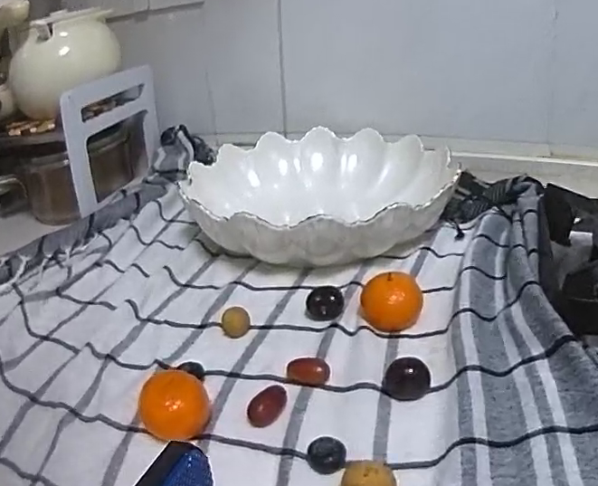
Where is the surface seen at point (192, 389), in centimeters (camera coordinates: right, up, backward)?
(-6.6, -8.5, -32.3)

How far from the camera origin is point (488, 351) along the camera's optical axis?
1.156 feet

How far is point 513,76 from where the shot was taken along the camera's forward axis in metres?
0.60

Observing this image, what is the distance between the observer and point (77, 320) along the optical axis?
463 millimetres

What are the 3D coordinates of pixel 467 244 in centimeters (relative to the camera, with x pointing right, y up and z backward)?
(16.1, -0.1, -51.8)

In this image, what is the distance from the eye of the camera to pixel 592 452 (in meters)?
0.25

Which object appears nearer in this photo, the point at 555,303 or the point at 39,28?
the point at 555,303

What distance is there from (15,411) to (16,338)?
103 millimetres

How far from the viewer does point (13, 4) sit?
56.1cm

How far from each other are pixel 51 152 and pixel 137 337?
0.33 m

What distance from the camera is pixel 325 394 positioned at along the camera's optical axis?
348mm

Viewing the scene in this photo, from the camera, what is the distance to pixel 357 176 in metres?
0.65

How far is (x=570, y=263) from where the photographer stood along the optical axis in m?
0.45

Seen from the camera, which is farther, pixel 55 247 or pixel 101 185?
pixel 101 185

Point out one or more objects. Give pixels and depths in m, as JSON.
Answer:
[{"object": "dark berry", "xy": [326, 454], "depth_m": 0.286}, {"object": "dark plum", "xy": [407, 379], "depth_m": 0.327}]

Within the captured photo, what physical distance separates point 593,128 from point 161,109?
1.894 ft

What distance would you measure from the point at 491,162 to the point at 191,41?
1.398 feet

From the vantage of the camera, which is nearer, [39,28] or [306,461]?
[306,461]
